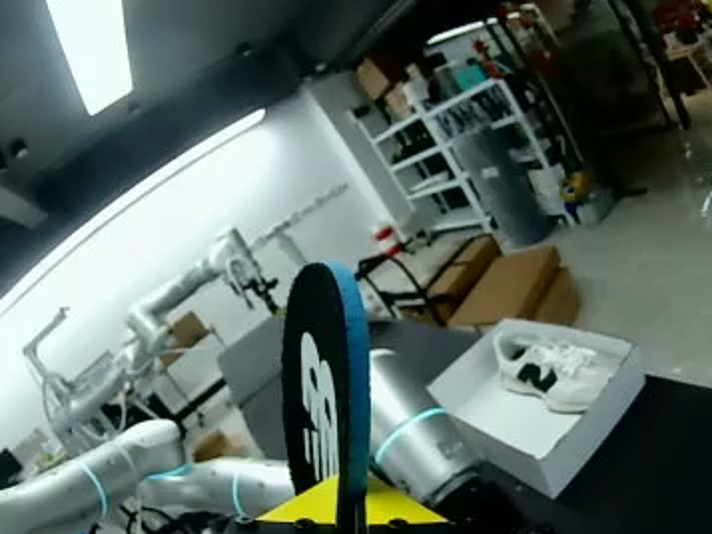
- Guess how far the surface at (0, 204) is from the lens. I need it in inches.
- ~110.2 in
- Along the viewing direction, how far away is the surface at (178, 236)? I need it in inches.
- ~180.9 in
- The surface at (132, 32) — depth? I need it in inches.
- ~111.8 in
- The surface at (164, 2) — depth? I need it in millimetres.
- ~2751 mm
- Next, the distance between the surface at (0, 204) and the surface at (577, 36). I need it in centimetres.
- ~676.0 cm
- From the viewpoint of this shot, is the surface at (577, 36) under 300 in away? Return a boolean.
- true
